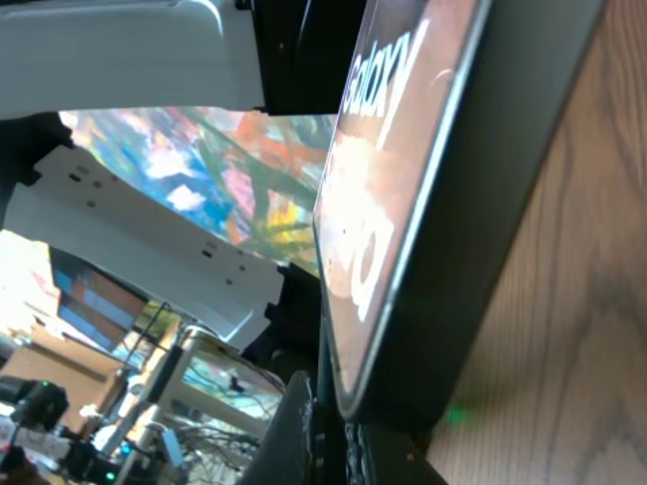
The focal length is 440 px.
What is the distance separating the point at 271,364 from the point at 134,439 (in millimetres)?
1211

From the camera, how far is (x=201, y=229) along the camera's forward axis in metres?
0.34

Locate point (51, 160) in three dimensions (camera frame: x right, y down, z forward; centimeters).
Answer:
(-18.4, -5.5, 29.2)

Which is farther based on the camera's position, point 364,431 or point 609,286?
point 609,286

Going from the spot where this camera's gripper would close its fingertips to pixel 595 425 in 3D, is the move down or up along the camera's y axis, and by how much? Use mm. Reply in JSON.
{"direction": "down", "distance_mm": 74}

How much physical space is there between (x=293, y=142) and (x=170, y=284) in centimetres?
72.6

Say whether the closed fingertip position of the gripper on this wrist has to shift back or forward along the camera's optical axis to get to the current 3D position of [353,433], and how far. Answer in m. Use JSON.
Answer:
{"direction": "back", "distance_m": 0.026}

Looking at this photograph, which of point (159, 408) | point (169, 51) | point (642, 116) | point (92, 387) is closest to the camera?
point (169, 51)

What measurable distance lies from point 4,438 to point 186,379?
1.870 feet

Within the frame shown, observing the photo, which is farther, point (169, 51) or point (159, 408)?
point (159, 408)

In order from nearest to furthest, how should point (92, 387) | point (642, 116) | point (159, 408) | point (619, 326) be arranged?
point (619, 326), point (642, 116), point (159, 408), point (92, 387)

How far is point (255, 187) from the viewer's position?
1.16 m

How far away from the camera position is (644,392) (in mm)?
245

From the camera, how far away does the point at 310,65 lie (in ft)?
0.67

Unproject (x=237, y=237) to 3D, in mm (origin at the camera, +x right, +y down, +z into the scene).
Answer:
(-270, -15, 1380)

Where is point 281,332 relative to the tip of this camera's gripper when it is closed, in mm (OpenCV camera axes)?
(-32, 35, 243)

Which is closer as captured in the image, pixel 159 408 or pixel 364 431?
pixel 364 431

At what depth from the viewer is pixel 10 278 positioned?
103.16 inches

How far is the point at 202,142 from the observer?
3.556 feet

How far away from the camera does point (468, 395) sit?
0.35m

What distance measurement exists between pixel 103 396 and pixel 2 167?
12.647ft

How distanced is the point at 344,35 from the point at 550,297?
0.26 meters

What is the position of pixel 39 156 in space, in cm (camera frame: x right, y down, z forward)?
(-18.9, -5.7, 28.7)

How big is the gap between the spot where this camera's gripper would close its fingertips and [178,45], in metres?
0.18

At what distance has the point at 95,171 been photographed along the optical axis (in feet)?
1.01

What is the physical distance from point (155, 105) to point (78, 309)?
6.657ft

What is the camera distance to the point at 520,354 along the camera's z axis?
33.1 centimetres
